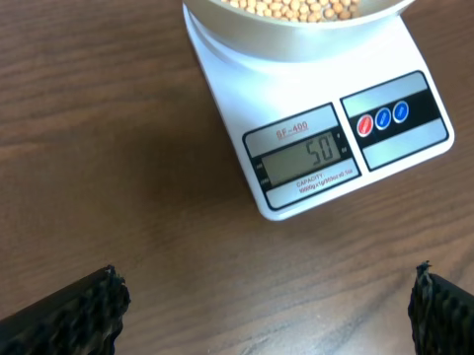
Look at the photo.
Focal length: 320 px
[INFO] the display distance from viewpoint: 21.7 centimetres
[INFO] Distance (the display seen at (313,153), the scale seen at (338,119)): 3.0 centimetres
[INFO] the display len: 5.1 centimetres
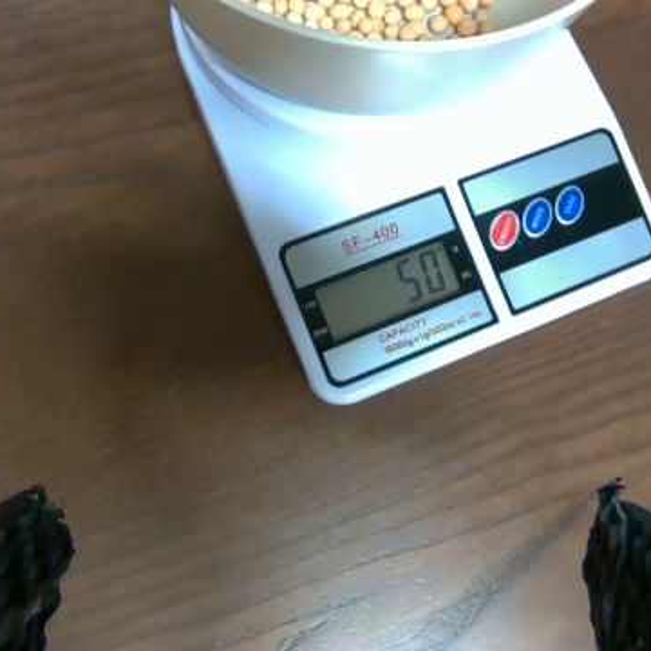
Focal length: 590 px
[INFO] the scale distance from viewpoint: 22.1 centimetres
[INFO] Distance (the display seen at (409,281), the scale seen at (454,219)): 3.0 centimetres
